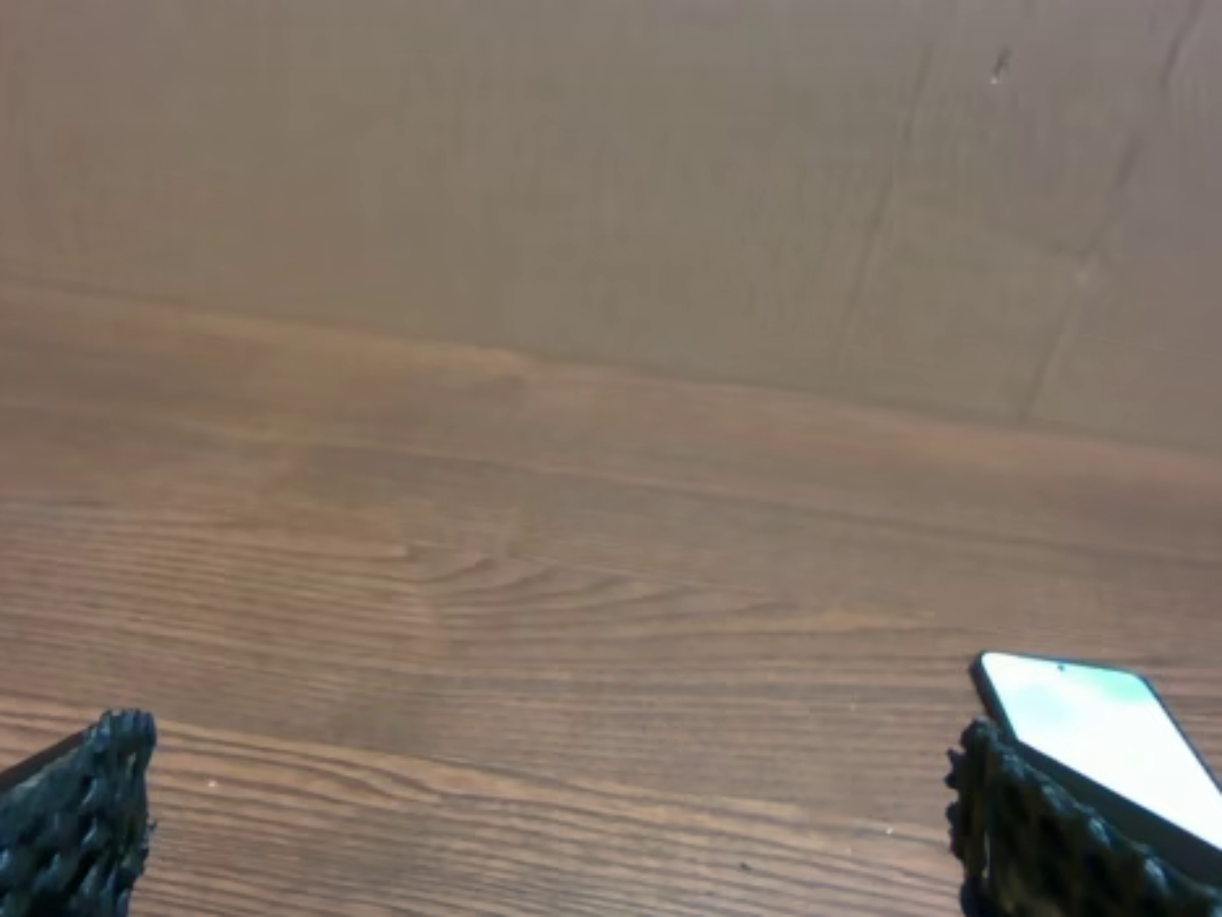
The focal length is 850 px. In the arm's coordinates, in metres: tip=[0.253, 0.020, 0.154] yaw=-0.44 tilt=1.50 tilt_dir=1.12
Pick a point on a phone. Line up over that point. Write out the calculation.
Phone: at (1084, 709)
Going straight down, the gripper lands: below the image
Error right in the image ~ 0.242 m
Error up in the image ~ 0.188 m
Image right, in the arm's axes = (cos(yaw), sin(yaw)) = (cos(-0.44), sin(-0.44)) = (0.905, -0.426)
Image up, in the arm's axes = (-sin(yaw), cos(yaw)) = (0.426, 0.905)
Move = error right * image right + error up * image up = 0.242 * (0.905, -0.426) + 0.188 * (0.426, 0.905) = (0.299, 0.067) m
Target = tip + move = (0.253, 0.020) + (0.299, 0.067) = (0.552, 0.087) m
Distance to move = sqrt(0.299**2 + 0.067**2) = 0.306 m
Lined up to begin with (within 0.02 m)? 0.306 >= 0.02, so no
